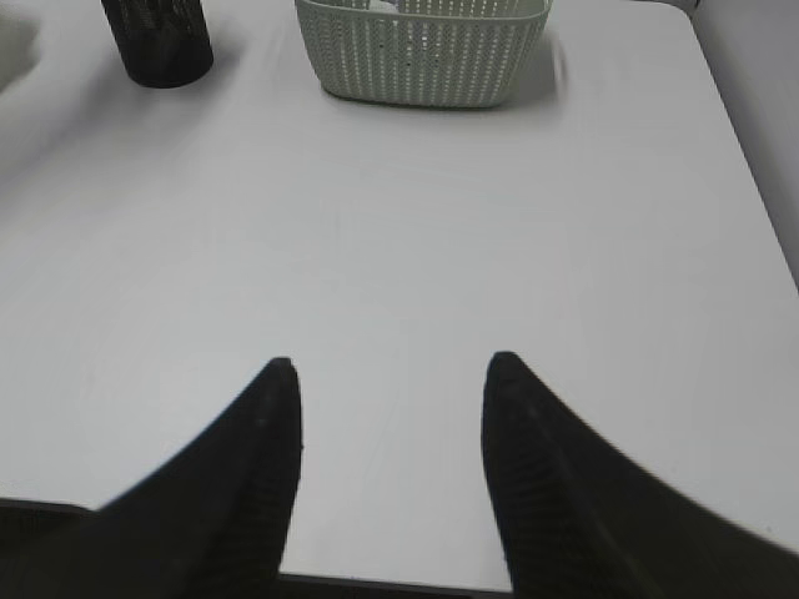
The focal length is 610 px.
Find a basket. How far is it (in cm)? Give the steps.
Position in the image: (433, 53)
Endpoints: (307, 53), (528, 53)
Size in the image = 528 - 307 = 221 px
Physical size: about 17.5 cm
Depth = focal length * physical size / size in the image = 610 * 17.5 / 221 = 48.3 cm
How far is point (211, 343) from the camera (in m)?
0.374
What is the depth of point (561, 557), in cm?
7.7
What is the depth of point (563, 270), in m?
0.415
